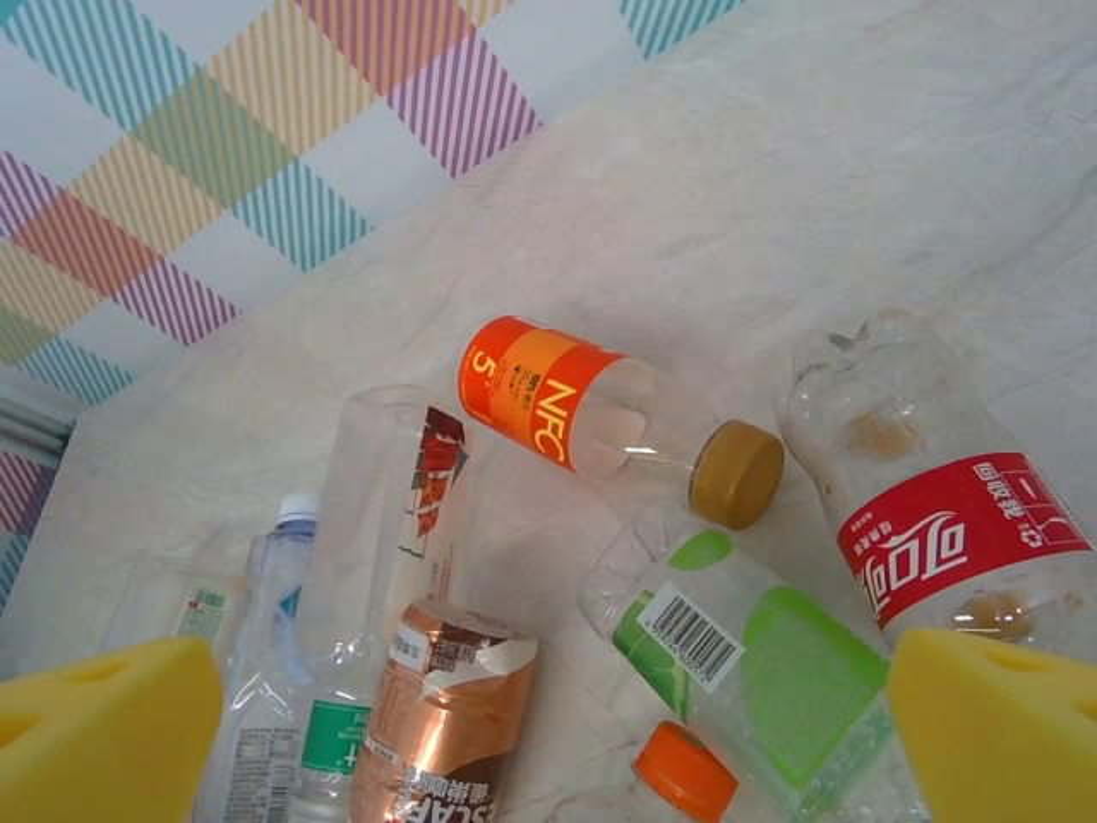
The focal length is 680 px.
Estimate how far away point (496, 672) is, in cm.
25.6
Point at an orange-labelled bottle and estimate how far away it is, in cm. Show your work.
Pixel: (557, 395)
Edge pixels: (467, 347), (770, 499)
Span in the image = sqrt((770 - 467)^2 + (499 - 347)^2) = 339 px
Actual span: about 15.3 cm
Depth = focal length * actual span / span in the image = 680 * 15.3 / 339 = 30.7 cm
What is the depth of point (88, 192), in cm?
54.2
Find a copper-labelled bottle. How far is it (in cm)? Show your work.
Pixel: (449, 722)
Edge pixels: (375, 705), (515, 745)
Span in the image = sqrt((515 - 375)^2 + (745 - 705)^2) = 146 px
Actual span: about 5.7 cm
Depth = focal length * actual span / span in the image = 680 * 5.7 / 146 = 26.5 cm
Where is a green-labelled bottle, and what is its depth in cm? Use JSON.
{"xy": [737, 659], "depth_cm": 19.9}
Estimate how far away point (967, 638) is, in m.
0.08
